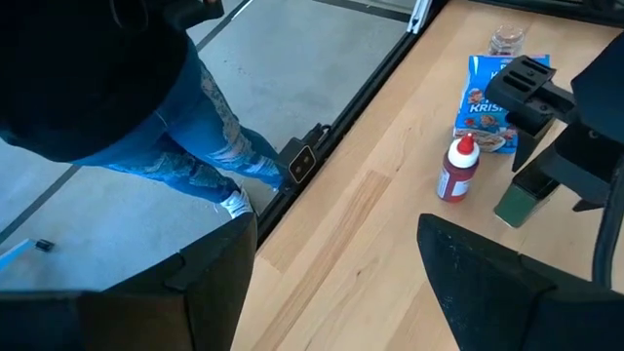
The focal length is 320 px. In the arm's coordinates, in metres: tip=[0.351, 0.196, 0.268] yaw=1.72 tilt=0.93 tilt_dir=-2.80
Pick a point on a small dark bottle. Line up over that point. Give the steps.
Small dark bottle: pixel (460, 164)
Going straight down, the gripper lands at: (382, 320)
Error right in the image ≈ 0.097 m
Error up in the image ≈ 0.132 m
Image right, in the arm's axes = (cos(yaw), sin(yaw)) = (cos(1.72), sin(1.72)) = (-0.149, 0.989)
Image up, in the arm's axes = (-sin(yaw), cos(yaw)) = (-0.989, -0.149)
Move = error right × image right + error up × image up = 0.097 × (-0.149, 0.989) + 0.132 × (-0.989, -0.149) = (-0.145, 0.076) m
Target = tip + move = (0.351, 0.196) + (-0.145, 0.076) = (0.206, 0.272) m
Distance to move = √((-0.145)² + 0.076²) = 0.164 m
Lined up already (within 0.02 m)? 0.164 ≥ 0.02, so no
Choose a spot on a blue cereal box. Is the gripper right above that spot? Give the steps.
Blue cereal box: pixel (480, 121)
Going straight down, the gripper lands at: (382, 320)
Error right in the image ≈ 0.136 m
Error up in the image ≈ 0.199 m
Image right, in the arm's axes = (cos(yaw), sin(yaw)) = (cos(1.72), sin(1.72)) = (-0.149, 0.989)
Image up, in the arm's axes = (-sin(yaw), cos(yaw)) = (-0.989, -0.149)
Move = error right × image right + error up × image up = 0.136 × (-0.149, 0.989) + 0.199 × (-0.989, -0.149) = (-0.217, 0.105) m
Target = tip + move = (0.351, 0.196) + (-0.217, 0.105) = (0.134, 0.301) m
Distance to move = √((-0.217)² + 0.105²) = 0.241 m
Lined up (within 0.02 m)? 0.241 ≥ 0.02, so no
